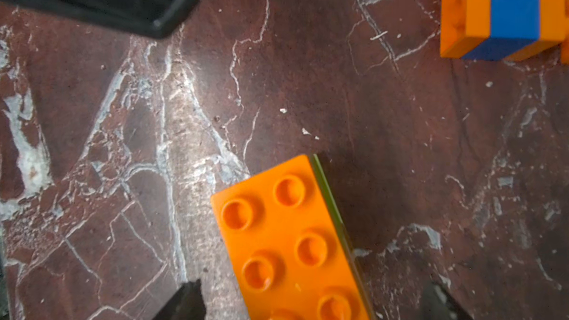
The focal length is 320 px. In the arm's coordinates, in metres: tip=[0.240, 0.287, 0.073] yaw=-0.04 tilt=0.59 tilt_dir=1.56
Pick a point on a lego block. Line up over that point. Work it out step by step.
Lego block: at (279, 222)
Where the gripper would land: (310, 298)
Error right in the picture ≈ -0.009 m
Error up in the picture ≈ 0.022 m
Picture right, in the arm's axes = (cos(yaw), sin(yaw)) = (cos(-0.04), sin(-0.04)) = (0.999, -0.040)
Picture up, in the arm's axes = (-sin(yaw), cos(yaw)) = (0.040, 0.999)
Move = error right × picture right + error up × picture up = -0.009 × (0.999, -0.040) + 0.022 × (0.040, 0.999) = (-0.008, 0.022) m
New position = tip + move = (0.240, 0.287) + (-0.008, 0.022) = (0.232, 0.309) m
Length of the move = √((-0.008)² + 0.022²) = 0.023 m
Lined up to begin with (within 0.02 m)? 0.023 ≥ 0.02, so no
